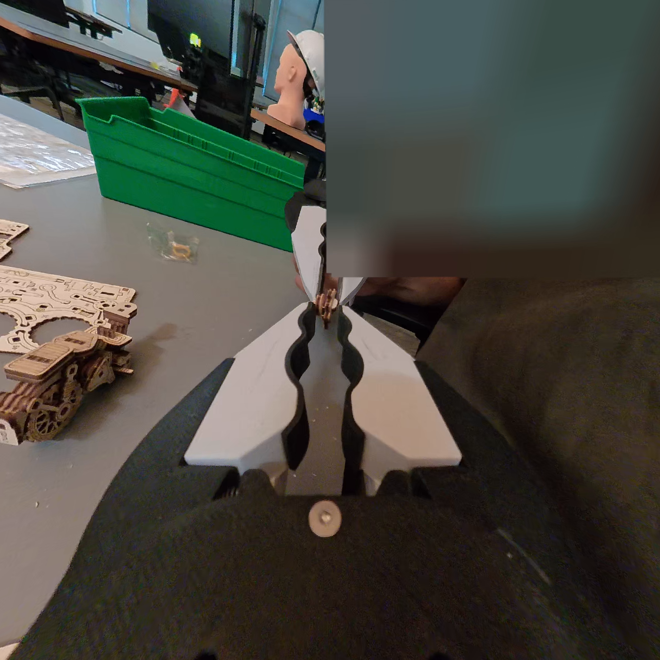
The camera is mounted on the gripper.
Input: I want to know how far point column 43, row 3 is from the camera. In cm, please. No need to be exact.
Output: 224
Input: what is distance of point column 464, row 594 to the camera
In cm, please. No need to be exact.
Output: 4
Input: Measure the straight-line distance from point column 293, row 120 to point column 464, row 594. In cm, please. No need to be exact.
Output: 179
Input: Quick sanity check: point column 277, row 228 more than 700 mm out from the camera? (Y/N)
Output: N.
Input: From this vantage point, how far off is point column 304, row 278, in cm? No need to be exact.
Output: 17
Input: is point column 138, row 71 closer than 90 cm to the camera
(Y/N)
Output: N.
